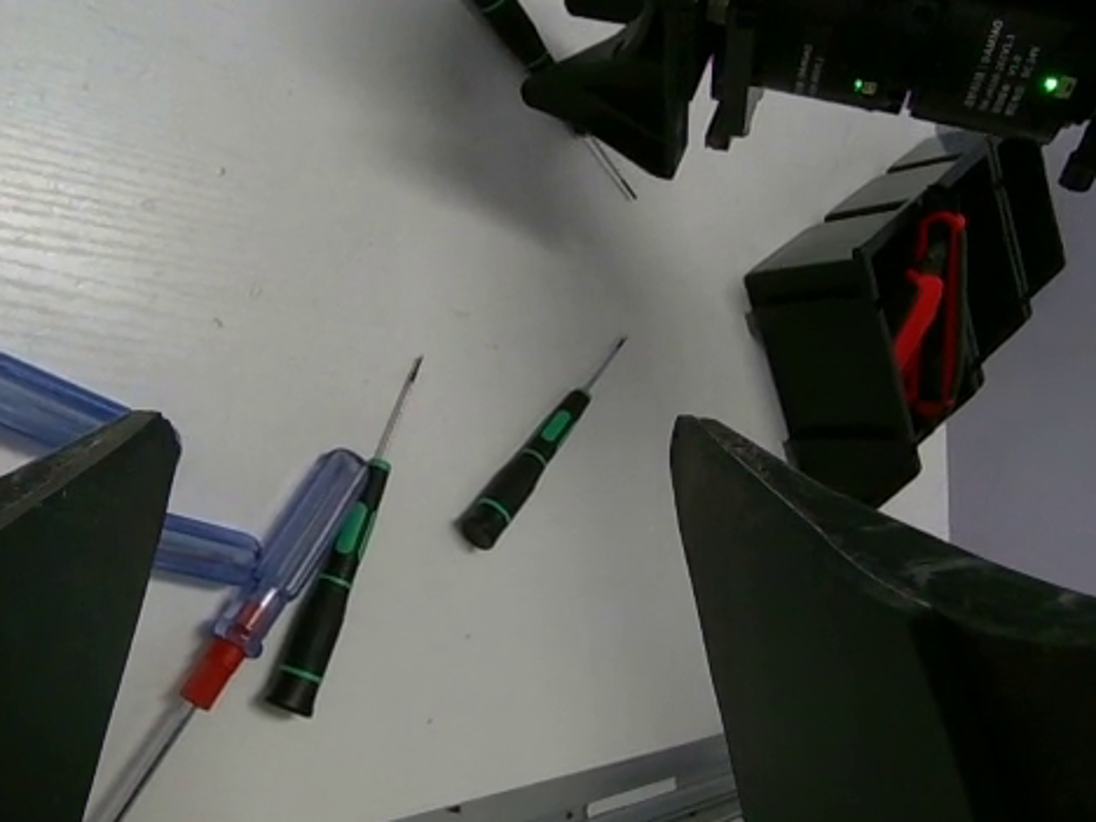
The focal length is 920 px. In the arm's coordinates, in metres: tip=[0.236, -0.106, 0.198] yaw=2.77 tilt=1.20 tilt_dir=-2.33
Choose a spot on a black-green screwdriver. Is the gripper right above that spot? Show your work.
Black-green screwdriver: at (492, 514)
Going straight down, the gripper lands at: (24, 456)
Offset right in the image ≈ 0.189 m
Offset up in the image ≈ -0.022 m
Image right, in the arm's axes = (cos(yaw), sin(yaw)) = (cos(2.77), sin(2.77)) = (-0.932, 0.363)
Image up, in the arm's axes = (-sin(yaw), cos(yaw)) = (-0.363, -0.932)
Move = offset right × image right + offset up × image up = 0.189 × (-0.932, 0.363) + (-0.022) × (-0.363, -0.932) = (-0.168, 0.089) m
Target = tip + move = (0.236, -0.106) + (-0.168, 0.089) = (0.068, -0.017) m
Distance to move = √((-0.168)² + 0.089²) = 0.190 m
Lined up (within 0.02 m)? 0.190 ≥ 0.02, so no
